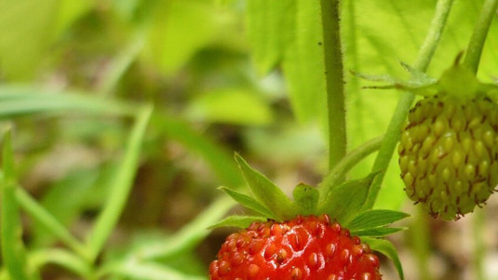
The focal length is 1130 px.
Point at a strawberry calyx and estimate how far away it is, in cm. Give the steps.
Pixel: (317, 204)
Edges: (222, 187), (401, 228)
Apparent span = √((401 − 222)² + (228 − 187)²) = 184 px
Physical span ≈ 1.4 cm
Distance = focal length × physical span / apparent span = 1130 × 1.4 / 184 = 8.6 cm
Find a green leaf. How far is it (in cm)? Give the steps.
Pixel: (120, 186)
Edges: (92, 257), (150, 106)
Apparent span = √((150 − 92)² + (257 − 106)²) = 162 px
Physical span ≈ 1.8 cm
Distance = focal length × physical span / apparent span = 1130 × 1.8 / 162 = 12.6 cm
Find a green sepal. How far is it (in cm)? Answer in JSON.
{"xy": [267, 192], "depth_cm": 8.4}
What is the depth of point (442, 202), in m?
0.08
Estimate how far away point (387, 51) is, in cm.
10.3
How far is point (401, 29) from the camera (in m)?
0.10
